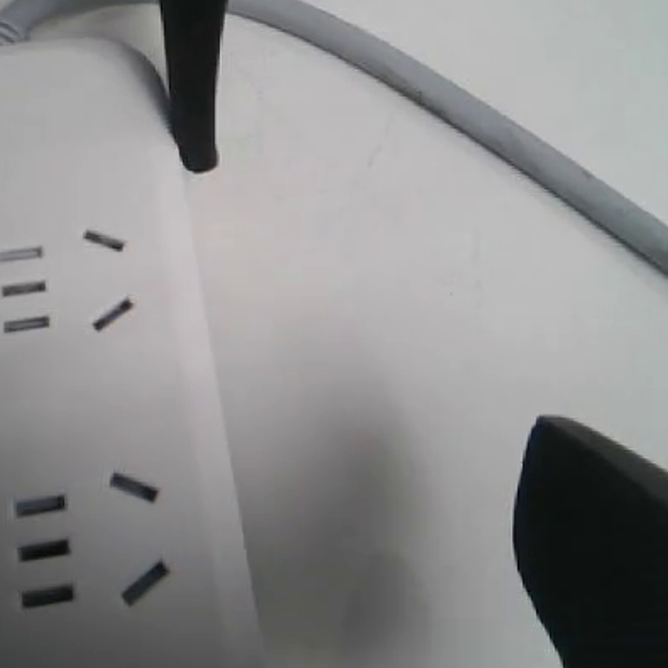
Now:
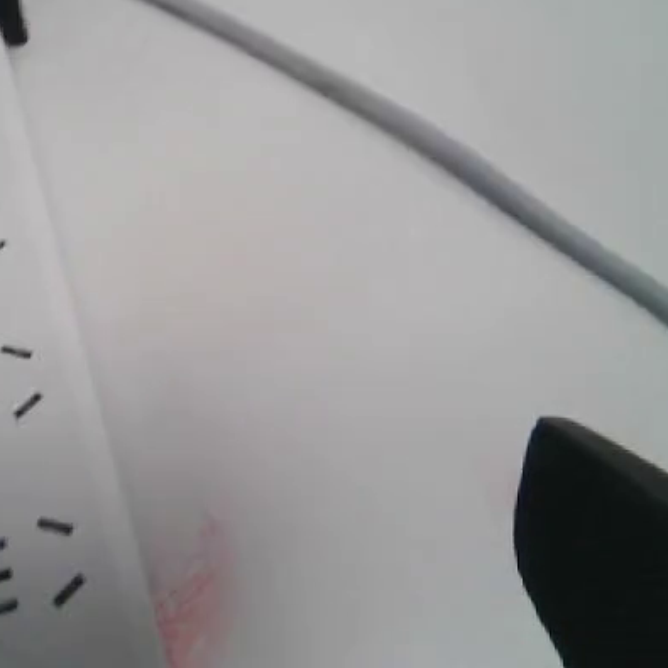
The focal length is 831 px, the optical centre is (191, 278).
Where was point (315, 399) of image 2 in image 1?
out of view
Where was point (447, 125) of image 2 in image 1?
out of view
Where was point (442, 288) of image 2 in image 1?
out of view
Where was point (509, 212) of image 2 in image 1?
out of view
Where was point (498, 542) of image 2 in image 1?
out of view
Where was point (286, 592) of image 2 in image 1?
out of view
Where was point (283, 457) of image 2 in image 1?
out of view
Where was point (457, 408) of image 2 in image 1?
out of view
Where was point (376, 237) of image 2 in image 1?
out of view
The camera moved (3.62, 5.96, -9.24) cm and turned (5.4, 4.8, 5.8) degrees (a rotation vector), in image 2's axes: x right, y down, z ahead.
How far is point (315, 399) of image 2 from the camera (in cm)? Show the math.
Same point in image 1: out of view, so can't triangulate
Depth by eye: about 22.3 cm
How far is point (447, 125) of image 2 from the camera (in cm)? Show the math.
Same point in image 1: out of view, so can't triangulate
Depth by eye: about 26.4 cm
